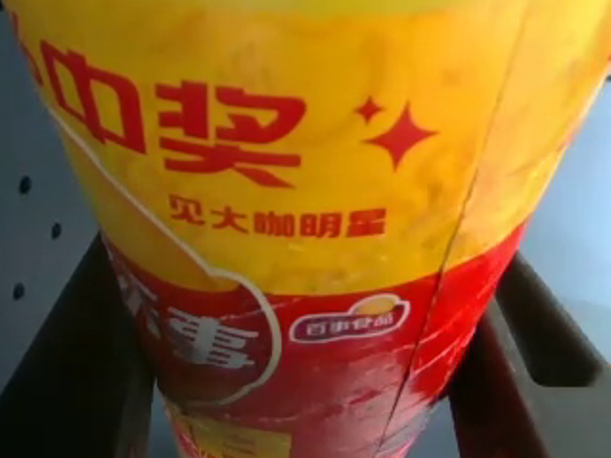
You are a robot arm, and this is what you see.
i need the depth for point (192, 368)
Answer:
About 0.080 m
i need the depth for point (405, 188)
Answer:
About 0.055 m
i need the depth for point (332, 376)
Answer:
About 0.076 m
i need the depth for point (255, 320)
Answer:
About 0.068 m
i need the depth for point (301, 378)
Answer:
About 0.076 m
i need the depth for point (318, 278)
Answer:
About 0.063 m
